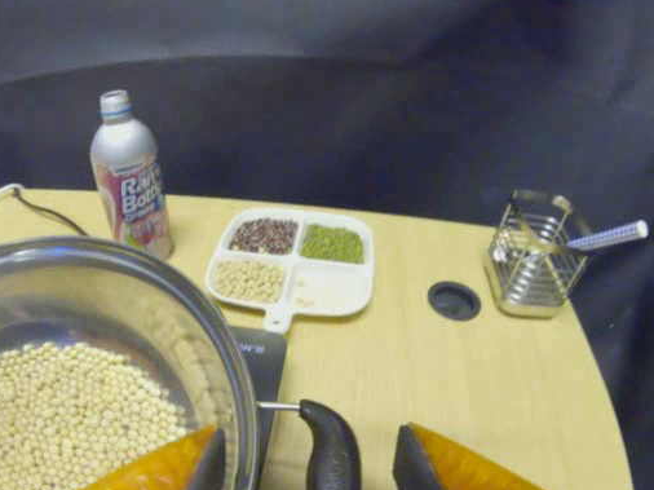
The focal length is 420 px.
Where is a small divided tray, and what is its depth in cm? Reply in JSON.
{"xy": [323, 283], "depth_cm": 38.8}
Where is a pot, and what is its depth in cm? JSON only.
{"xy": [65, 290], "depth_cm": 23.7}
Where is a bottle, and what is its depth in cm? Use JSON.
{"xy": [123, 145], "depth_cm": 32.5}
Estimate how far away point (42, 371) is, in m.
0.23
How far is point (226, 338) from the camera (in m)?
0.18
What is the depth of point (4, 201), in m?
0.53
